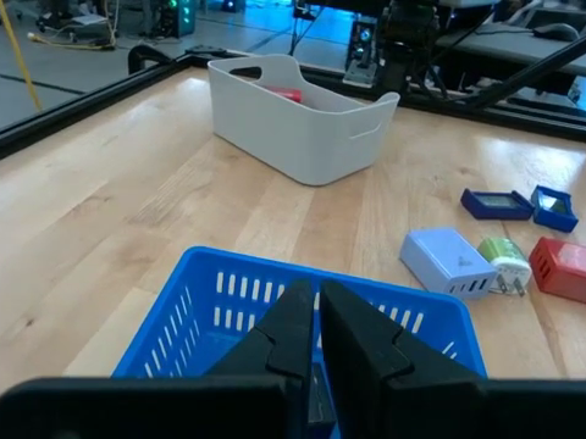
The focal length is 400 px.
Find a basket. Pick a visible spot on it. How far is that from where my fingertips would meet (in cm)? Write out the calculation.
Where the fingertips would meet: pixel (314, 292), depth: about 11.0 cm
Basket: pixel (314, 138), depth: about 37.5 cm
Ahead = object depth - fingertip depth = 37.5 - 11.0 = 26.5 cm
Right of the fingertips: about 2.4 cm
Down from the fingertips: about -10.0 cm
Distance = sqrt(ahead^2 + right^2 + down^2) = sqrt(26.5^2 + 2.4^2 + (-10.0)^2) = 28.4 cm
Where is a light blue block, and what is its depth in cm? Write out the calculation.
Pixel: (452, 270)
Opposite edges: (412, 231), (479, 297)
Size in pixels = sqrt((479 - 412)^2 + (297 - 231)^2) = 94 px
True size: about 7.0 cm
Depth = focal length * true size / size in pixels = 400 * 7.0 / 94 = 29.8 cm
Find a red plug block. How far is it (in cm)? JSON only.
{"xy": [580, 273], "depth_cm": 30.5}
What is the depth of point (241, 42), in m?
4.512
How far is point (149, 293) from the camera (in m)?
0.274
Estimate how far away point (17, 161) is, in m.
0.392
